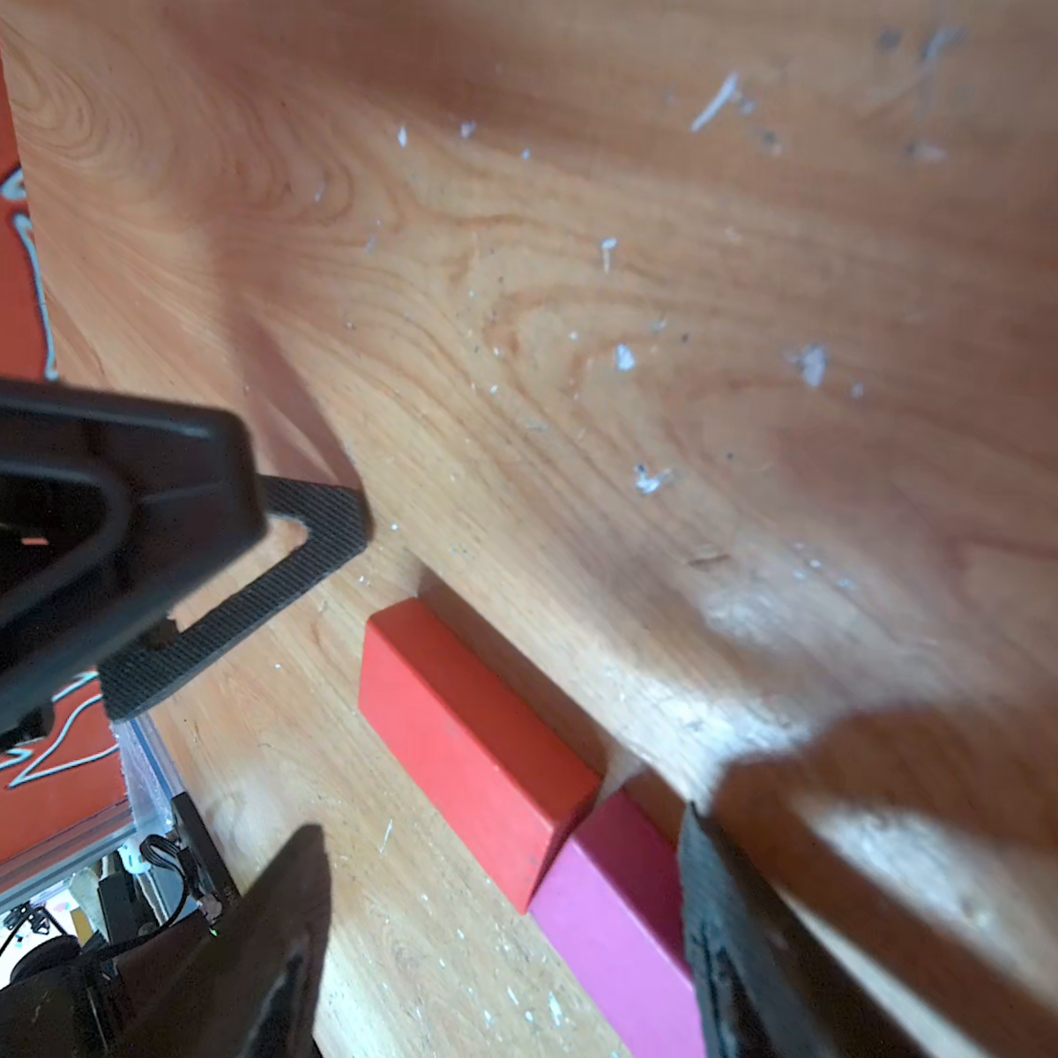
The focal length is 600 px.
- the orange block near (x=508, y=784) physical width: 30 millimetres
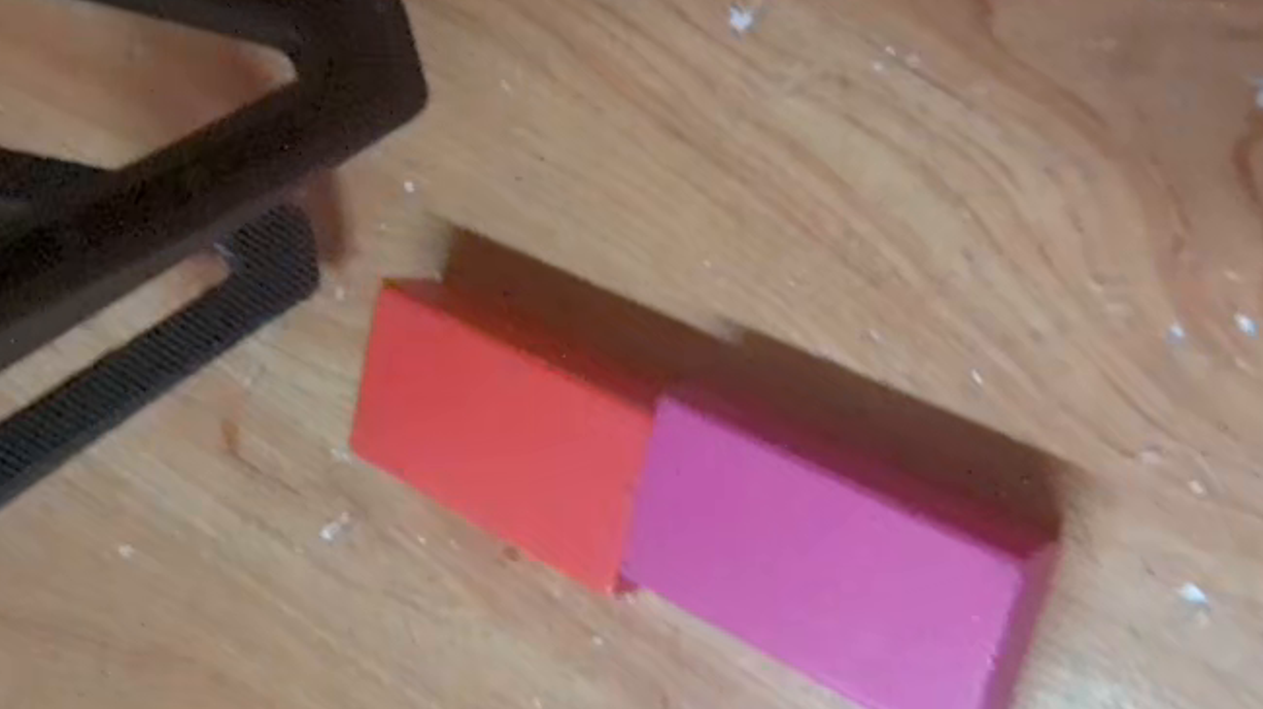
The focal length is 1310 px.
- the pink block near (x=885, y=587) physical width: 30 millimetres
